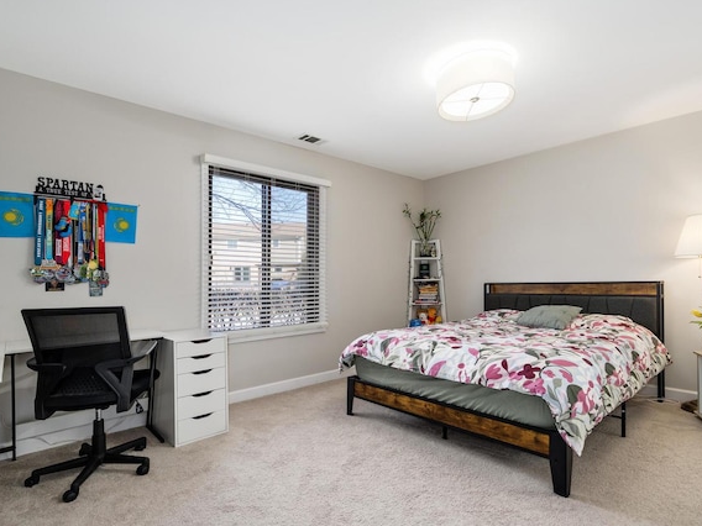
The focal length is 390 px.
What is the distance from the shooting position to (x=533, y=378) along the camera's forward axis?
6.82 feet

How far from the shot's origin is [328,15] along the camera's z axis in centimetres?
207

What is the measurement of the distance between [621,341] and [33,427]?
3.99 meters

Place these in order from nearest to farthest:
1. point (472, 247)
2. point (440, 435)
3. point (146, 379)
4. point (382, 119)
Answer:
point (146, 379) < point (440, 435) < point (382, 119) < point (472, 247)

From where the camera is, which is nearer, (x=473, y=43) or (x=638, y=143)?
(x=473, y=43)

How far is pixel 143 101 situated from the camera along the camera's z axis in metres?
2.97

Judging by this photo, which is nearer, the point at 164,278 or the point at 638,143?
the point at 164,278

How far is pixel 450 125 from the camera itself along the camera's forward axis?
139 inches

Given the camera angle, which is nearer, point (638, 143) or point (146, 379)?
point (146, 379)

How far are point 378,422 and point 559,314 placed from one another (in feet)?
6.06

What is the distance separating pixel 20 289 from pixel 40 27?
1.57 meters

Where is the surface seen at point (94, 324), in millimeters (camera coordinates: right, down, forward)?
(-1380, 329, 2065)

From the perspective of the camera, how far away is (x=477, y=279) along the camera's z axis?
4.80 m

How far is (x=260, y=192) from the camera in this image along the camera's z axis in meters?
3.71

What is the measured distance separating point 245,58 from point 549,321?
3.11m

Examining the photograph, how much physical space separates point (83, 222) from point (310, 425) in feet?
7.16

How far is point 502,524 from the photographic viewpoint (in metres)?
1.75

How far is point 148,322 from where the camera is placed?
2.98 m

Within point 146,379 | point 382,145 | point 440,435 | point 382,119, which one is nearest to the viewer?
point 146,379

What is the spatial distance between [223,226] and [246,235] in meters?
0.23

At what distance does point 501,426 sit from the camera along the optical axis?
222cm

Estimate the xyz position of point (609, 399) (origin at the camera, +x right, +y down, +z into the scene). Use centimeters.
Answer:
(148, 78, 226)

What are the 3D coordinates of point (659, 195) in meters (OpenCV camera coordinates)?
(2.75, -0.60, 3.57)
